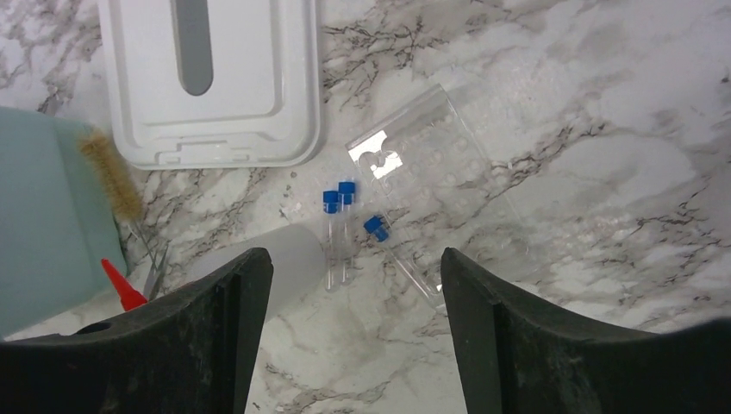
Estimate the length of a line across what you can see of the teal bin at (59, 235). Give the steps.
Physical span: about 17.4 cm
Opposite edges: (63, 119), (63, 310)
Span in pixels = 310 - 119 = 191 px
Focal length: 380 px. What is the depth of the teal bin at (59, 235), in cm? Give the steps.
Distance from the camera = focal length * physical span / span in pixels = 380 * 17.4 / 191 = 34.6 cm
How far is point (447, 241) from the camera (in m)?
0.279
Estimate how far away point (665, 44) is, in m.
0.221
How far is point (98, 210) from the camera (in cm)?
36.2
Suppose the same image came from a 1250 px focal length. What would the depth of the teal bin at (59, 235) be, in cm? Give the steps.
Distance from the camera = focal length * physical span / span in pixels = 1250 * 17.4 / 191 = 113.9 cm
